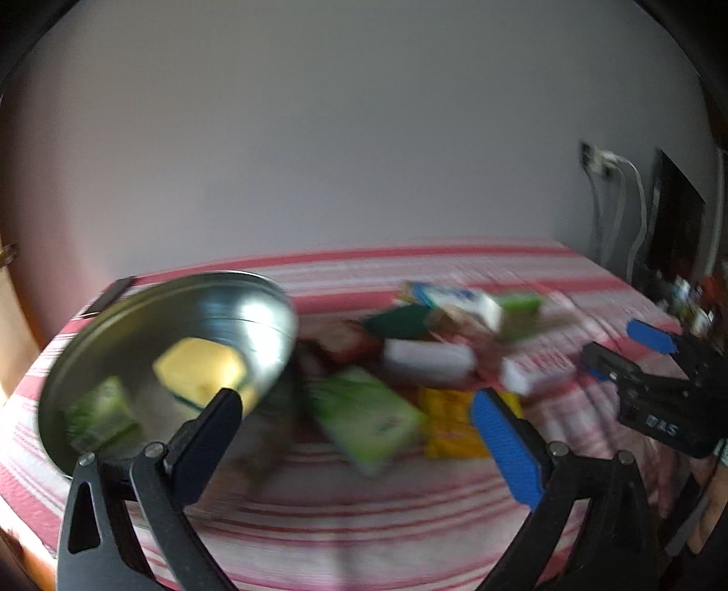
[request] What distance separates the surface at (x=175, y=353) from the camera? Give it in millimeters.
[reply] Close to 226 mm.
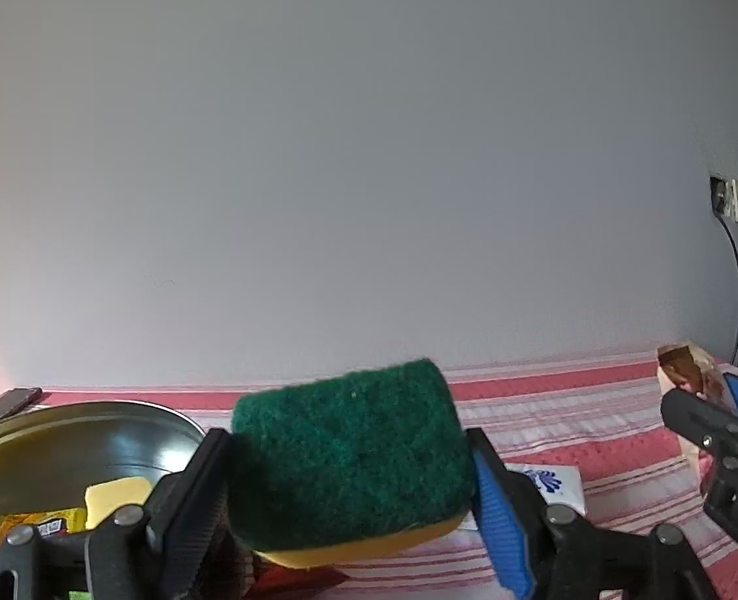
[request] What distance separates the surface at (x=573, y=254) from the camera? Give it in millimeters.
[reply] Close to 500 mm.
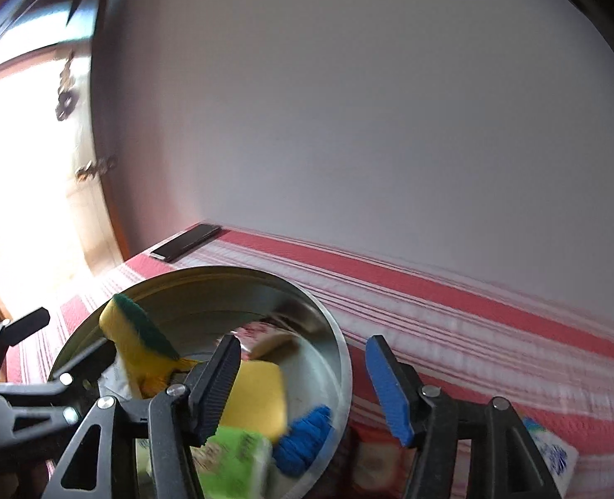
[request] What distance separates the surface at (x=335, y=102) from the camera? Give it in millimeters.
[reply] Close to 349 mm.
